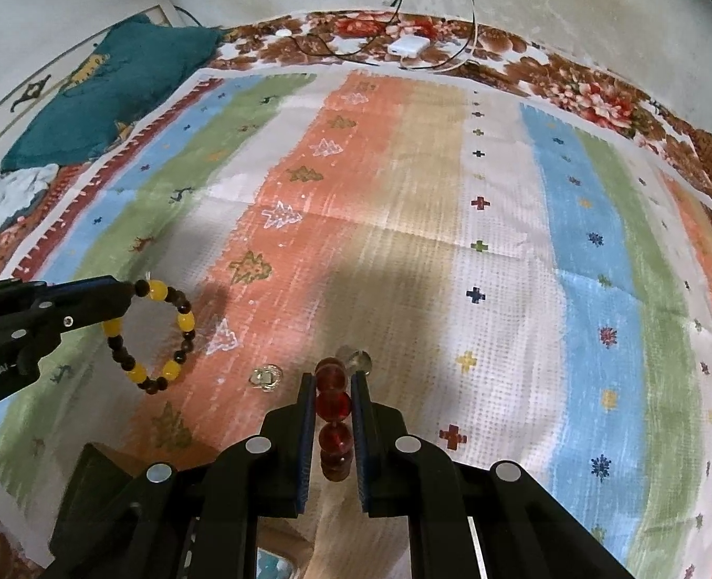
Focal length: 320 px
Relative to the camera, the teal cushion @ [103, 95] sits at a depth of 43.7cm.
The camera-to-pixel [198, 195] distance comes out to 33.6cm.
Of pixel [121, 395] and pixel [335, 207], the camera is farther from pixel [335, 207].
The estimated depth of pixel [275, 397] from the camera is 21.2cm.
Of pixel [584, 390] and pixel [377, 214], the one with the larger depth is pixel [377, 214].
